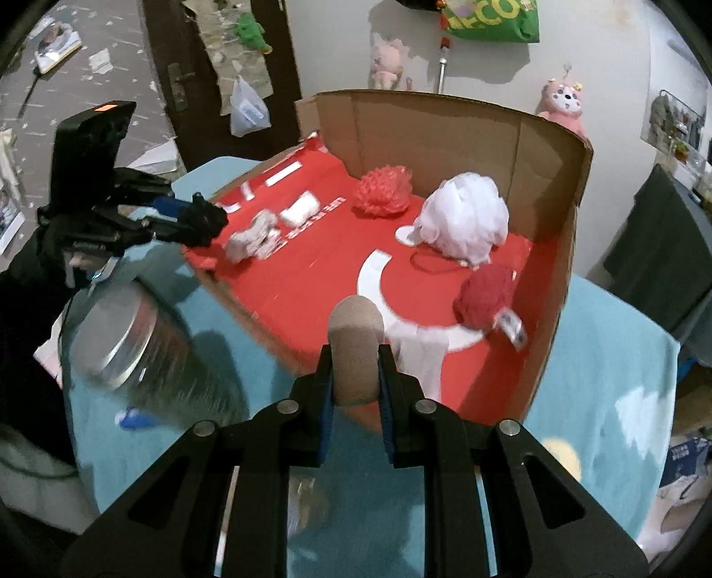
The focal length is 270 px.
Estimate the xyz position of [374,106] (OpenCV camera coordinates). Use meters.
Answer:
(0.025, -0.218, 0.286)

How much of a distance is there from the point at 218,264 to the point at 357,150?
0.24 metres

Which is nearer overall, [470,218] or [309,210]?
[470,218]

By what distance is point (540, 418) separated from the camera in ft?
0.49

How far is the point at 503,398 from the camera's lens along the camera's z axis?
14.7 centimetres

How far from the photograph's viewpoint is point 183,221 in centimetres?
17.7

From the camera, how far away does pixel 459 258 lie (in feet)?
0.84

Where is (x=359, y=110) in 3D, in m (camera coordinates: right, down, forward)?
(0.008, -0.222, 0.304)

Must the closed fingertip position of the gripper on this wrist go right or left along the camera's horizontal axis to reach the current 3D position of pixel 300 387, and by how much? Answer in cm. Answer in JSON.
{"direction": "left", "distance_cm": 1.9}

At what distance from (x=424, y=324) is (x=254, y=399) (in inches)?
5.78

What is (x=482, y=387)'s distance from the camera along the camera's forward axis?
0.17m

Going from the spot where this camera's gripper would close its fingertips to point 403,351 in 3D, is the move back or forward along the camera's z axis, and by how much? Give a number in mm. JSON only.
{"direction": "forward", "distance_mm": 52}

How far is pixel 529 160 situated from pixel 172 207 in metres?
0.33

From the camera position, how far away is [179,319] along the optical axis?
251mm

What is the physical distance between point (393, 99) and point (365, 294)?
0.23 metres

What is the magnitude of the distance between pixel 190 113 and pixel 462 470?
4.824 feet

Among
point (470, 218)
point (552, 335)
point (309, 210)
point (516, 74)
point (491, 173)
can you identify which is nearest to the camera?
point (552, 335)

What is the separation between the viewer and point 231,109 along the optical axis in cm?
107.1

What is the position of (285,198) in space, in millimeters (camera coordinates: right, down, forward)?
(-90, -111, 342)

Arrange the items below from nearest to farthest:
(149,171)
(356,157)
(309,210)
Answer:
(309,210), (356,157), (149,171)

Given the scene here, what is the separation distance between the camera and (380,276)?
25.3 centimetres

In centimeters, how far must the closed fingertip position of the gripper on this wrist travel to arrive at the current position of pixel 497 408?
10.2

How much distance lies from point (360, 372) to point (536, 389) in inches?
3.29

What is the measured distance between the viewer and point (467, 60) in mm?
728

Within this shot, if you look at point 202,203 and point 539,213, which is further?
point 539,213

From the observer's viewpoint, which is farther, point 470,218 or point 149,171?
point 149,171

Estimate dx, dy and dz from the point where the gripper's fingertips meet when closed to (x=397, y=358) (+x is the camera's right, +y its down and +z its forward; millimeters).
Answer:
(28, 14, 52)
